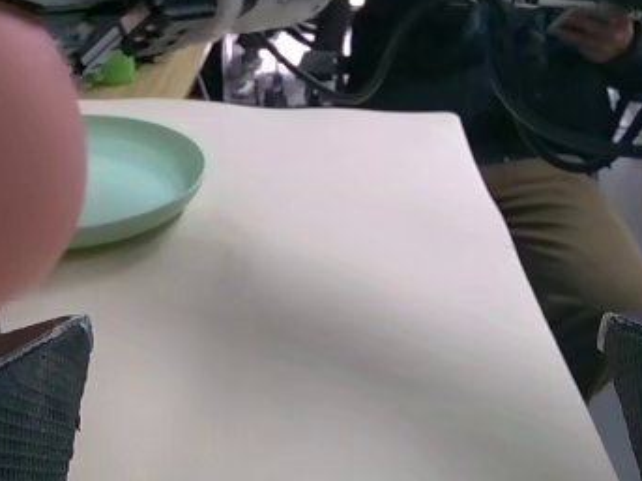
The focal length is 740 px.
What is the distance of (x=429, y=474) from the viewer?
306mm

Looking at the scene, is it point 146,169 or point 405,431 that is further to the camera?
point 146,169

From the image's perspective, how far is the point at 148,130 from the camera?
57.5cm

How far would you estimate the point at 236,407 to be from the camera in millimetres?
334

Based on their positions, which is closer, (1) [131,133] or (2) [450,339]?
(2) [450,339]

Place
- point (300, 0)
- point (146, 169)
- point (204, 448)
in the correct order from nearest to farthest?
1. point (204, 448)
2. point (300, 0)
3. point (146, 169)

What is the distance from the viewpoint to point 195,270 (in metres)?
0.436

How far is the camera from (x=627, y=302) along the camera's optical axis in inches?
36.97

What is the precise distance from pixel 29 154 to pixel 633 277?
844 mm

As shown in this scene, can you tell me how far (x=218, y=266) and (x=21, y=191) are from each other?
7.03 inches

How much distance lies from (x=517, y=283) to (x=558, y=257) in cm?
53.5

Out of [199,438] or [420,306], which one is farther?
[420,306]

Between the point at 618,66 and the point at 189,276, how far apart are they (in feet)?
2.602

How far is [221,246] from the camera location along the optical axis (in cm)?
46.4

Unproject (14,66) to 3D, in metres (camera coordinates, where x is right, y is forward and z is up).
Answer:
(-0.108, 0.256, 0.061)

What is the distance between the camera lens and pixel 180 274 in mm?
431

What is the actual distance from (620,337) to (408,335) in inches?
11.69

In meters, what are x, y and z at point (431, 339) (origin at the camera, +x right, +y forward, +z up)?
(0.058, 0.390, -0.053)

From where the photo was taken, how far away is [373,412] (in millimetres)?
336

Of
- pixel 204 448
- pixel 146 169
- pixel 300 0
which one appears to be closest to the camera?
pixel 204 448

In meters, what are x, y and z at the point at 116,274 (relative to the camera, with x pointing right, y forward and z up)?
(-0.119, 0.428, -0.020)

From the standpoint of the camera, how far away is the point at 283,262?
1.473ft

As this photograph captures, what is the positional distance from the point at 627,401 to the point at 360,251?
0.372 metres
